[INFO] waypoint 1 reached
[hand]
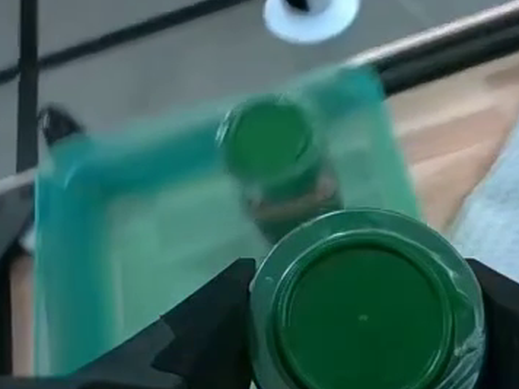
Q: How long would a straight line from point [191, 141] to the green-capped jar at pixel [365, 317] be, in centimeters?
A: 21.9
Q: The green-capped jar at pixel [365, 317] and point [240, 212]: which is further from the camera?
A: point [240, 212]
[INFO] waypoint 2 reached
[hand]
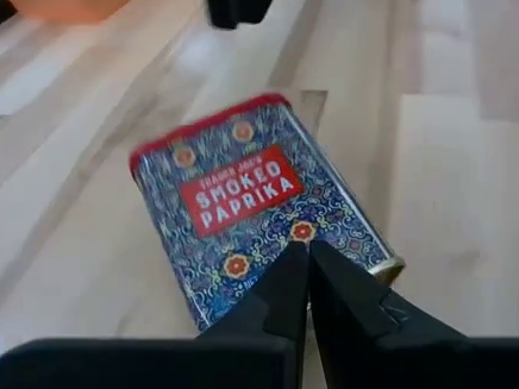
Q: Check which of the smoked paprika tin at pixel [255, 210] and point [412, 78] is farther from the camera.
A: point [412, 78]
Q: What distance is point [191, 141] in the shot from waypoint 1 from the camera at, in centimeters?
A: 28.9
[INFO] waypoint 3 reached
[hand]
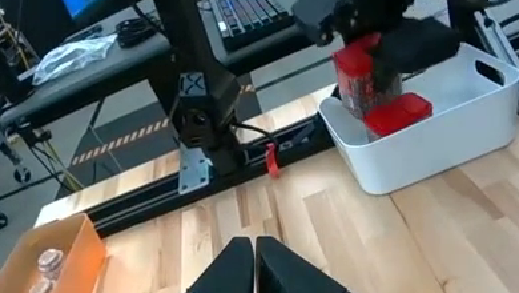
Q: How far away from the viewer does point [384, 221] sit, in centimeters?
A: 49.5
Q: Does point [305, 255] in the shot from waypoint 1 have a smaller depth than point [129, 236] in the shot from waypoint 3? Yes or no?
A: yes
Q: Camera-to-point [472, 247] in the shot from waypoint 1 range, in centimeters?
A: 23.2
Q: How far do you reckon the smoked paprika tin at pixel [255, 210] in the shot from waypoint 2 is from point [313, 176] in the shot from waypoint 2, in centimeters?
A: 2.2
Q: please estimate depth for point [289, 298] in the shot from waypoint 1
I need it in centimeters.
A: 8.9
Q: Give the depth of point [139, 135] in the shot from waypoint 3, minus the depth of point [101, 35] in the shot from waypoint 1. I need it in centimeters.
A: 148.7
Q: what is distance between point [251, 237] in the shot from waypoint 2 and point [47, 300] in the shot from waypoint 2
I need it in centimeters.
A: 10.5
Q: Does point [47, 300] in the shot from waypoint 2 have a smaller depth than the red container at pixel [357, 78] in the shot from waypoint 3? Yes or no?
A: yes
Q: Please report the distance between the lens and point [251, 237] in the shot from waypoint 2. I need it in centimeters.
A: 11.6
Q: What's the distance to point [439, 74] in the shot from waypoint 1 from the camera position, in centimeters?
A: 30.5
